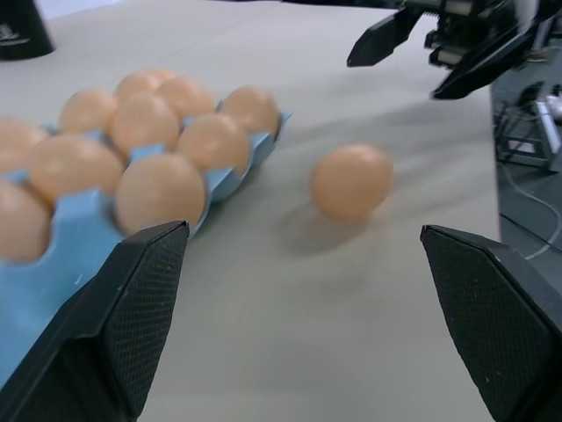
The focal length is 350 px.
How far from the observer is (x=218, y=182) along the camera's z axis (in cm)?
19.0

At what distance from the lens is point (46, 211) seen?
0.160m

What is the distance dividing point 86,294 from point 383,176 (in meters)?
0.161

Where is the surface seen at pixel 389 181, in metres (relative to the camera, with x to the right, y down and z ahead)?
(0.062, -0.017, 0.196)

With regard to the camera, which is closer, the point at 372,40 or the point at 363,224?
the point at 363,224

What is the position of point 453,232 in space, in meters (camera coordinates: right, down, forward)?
(0.045, 0.005, 0.090)

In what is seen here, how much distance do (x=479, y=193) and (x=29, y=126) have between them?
0.288 metres

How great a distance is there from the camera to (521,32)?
21.7 centimetres

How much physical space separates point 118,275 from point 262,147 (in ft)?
0.581

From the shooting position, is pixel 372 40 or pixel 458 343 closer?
pixel 458 343

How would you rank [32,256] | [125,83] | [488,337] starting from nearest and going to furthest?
[488,337]
[32,256]
[125,83]

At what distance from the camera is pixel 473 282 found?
0.076 meters

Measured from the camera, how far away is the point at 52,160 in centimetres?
16.7

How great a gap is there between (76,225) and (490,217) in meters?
0.232

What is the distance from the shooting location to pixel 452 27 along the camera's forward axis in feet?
0.808

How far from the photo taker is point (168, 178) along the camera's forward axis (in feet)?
0.559

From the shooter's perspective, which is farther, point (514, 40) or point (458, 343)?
point (514, 40)

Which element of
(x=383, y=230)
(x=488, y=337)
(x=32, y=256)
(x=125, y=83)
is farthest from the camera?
(x=125, y=83)

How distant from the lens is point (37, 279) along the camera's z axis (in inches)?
5.60

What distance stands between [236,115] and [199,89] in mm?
42

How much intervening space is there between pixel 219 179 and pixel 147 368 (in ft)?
0.424

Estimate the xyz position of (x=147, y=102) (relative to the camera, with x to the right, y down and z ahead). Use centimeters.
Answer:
(-8.3, -6.9, 21.6)

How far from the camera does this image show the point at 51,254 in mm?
149
